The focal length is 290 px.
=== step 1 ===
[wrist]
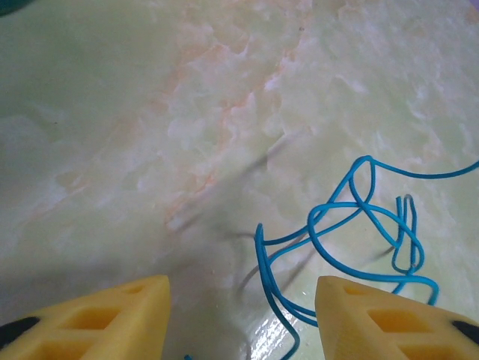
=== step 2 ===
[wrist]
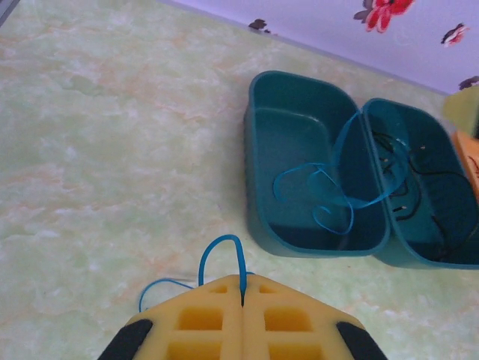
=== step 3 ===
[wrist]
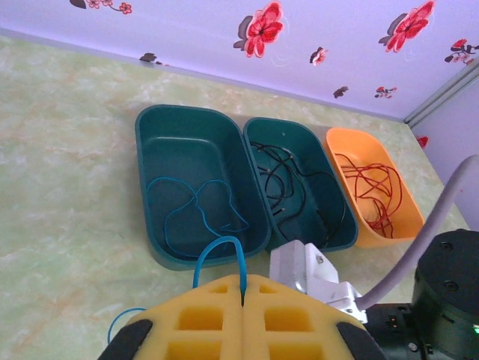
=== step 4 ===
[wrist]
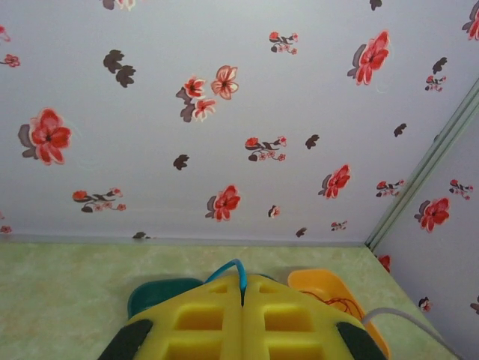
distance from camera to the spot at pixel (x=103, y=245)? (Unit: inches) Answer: Approximately 26.9 inches
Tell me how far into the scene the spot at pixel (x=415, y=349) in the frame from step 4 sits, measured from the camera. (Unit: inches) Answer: Approximately 27.8 inches
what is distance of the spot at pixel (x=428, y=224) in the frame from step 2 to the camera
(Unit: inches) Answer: Approximately 17.1 inches
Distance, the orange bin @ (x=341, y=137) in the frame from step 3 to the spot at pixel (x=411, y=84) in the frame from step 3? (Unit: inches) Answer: Approximately 14.1 inches
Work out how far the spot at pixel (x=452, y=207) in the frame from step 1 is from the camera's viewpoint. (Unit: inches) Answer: Approximately 8.2 inches
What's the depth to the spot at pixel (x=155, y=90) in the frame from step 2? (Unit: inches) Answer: Approximately 15.7 inches
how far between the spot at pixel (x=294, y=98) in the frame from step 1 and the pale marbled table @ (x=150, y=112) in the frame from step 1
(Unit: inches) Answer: Approximately 3.4 inches
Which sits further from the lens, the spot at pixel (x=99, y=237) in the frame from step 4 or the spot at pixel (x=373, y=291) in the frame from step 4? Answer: The spot at pixel (x=373, y=291) in the frame from step 4
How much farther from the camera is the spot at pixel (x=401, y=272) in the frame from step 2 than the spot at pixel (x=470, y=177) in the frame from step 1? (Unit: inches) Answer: 6.1 inches
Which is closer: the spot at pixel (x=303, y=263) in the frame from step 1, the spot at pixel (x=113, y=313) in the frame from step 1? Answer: The spot at pixel (x=113, y=313) in the frame from step 1
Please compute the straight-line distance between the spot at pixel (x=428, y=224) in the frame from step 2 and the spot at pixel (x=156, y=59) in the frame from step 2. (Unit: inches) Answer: Approximately 18.5 inches
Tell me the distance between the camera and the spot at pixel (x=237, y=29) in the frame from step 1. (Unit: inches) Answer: Approximately 6.8 inches
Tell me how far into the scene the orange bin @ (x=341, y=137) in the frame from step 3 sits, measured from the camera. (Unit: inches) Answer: Approximately 24.2 inches
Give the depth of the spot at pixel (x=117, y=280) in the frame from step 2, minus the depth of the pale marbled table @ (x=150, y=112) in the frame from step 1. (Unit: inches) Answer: 6.0 inches
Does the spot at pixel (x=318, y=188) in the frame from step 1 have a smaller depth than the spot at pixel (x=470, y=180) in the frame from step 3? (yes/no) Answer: Yes
